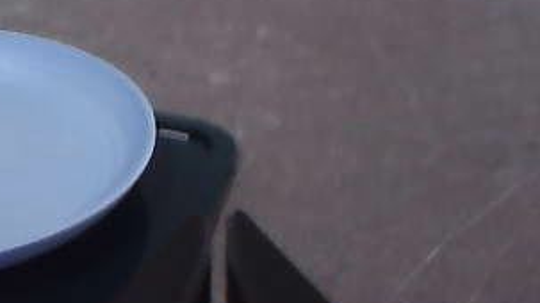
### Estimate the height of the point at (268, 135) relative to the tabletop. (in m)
roughly 0.000m

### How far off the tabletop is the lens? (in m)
roughly 0.231m

